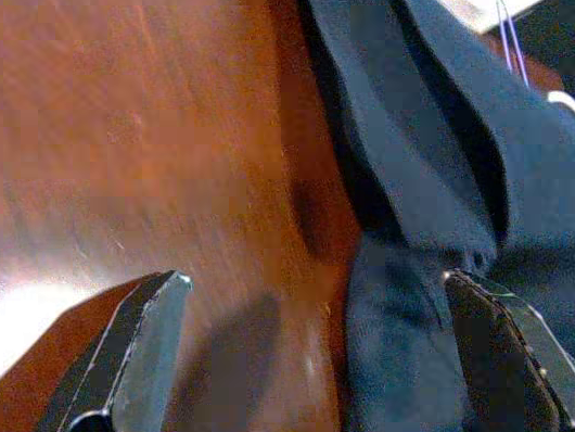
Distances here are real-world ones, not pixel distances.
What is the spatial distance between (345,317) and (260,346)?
3.9cm

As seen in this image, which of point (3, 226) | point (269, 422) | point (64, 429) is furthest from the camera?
point (269, 422)

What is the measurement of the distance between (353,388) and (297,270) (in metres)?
0.04

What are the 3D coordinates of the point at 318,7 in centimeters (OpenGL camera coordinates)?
(1.2, 8.3, -17.7)

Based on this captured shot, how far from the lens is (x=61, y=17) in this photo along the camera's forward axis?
0.383 ft

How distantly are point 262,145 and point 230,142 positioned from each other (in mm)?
14

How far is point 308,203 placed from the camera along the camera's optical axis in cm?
16.4

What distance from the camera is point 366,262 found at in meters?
0.17

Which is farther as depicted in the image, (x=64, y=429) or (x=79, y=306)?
(x=79, y=306)

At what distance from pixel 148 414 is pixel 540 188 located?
5.78 inches

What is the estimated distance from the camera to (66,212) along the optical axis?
10.5 cm

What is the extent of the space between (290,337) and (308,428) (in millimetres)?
29

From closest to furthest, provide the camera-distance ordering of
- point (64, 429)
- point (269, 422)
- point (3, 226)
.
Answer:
point (64, 429), point (3, 226), point (269, 422)

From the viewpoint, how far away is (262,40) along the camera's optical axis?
0.17 m

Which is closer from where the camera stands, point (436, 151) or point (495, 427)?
point (495, 427)

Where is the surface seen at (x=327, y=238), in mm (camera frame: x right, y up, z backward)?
(15, -8, -166)

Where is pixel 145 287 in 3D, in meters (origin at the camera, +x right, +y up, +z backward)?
(-0.029, -0.015, -0.090)

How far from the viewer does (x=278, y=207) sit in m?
0.15

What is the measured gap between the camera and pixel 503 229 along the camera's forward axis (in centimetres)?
15.0

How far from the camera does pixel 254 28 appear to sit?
0.17 meters

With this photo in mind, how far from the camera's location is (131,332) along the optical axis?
0.07m

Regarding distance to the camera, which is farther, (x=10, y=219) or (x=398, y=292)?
(x=398, y=292)
